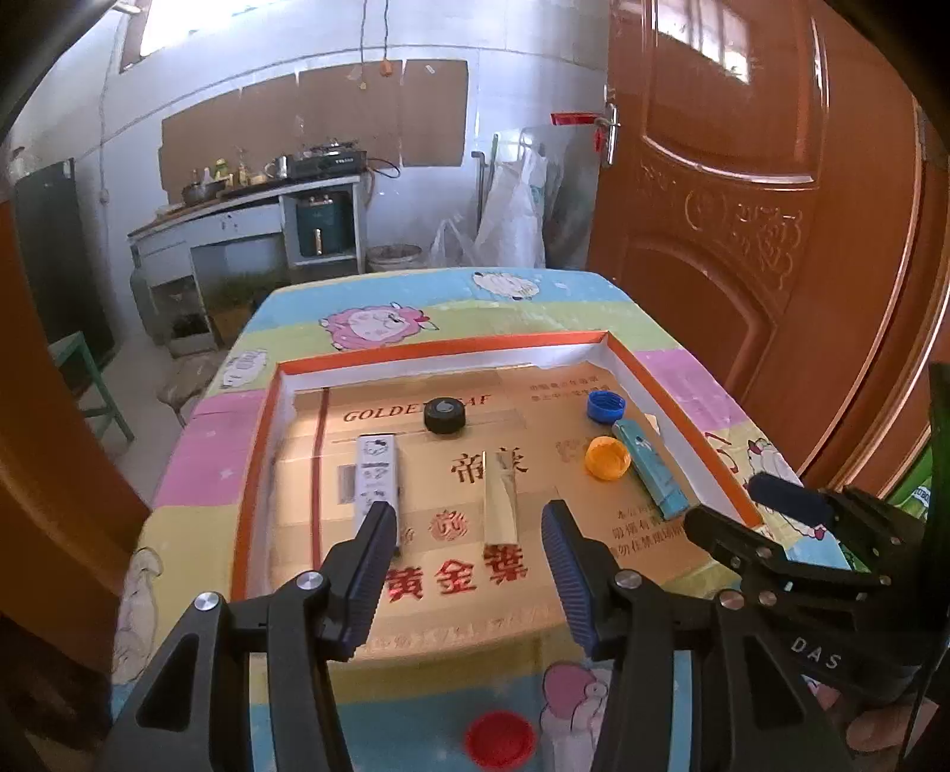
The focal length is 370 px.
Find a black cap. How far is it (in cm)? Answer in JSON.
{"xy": [443, 414], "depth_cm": 24.7}
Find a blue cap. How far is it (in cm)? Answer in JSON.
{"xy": [605, 405], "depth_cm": 26.5}
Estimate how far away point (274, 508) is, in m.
0.20
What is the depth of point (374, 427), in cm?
25.4
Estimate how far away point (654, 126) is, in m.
0.55
